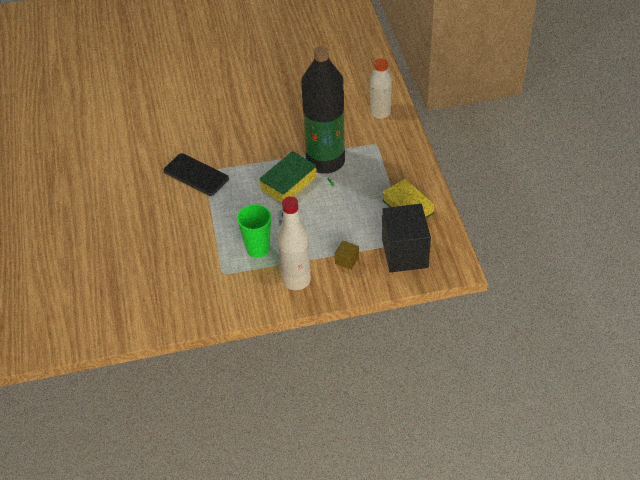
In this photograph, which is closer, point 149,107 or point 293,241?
point 293,241

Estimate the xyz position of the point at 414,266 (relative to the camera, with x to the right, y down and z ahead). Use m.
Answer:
(0.192, 0.054, 2.109)

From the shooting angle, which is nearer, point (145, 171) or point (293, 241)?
point (293, 241)

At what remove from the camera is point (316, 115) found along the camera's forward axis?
217.1cm

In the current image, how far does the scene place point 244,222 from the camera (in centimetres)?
212.7

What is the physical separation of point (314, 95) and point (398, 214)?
30.1 centimetres

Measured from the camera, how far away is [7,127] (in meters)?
2.43

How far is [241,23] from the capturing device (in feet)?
8.71

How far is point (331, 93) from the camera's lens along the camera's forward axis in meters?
2.13

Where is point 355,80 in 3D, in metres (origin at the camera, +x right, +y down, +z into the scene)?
(0.086, -0.384, 2.500)

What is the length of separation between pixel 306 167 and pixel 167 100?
0.43 metres

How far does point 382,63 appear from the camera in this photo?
2.31 metres

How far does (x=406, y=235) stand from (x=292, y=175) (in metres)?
0.33

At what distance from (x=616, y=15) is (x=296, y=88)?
2.04 metres

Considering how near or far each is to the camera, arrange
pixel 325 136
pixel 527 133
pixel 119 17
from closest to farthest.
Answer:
pixel 325 136 → pixel 119 17 → pixel 527 133

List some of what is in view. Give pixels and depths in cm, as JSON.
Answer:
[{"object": "bottle", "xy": [380, 90], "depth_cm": 234.5}, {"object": "block", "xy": [346, 255], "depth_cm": 209.9}]

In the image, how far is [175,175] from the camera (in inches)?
90.60

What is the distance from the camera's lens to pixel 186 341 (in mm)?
2022
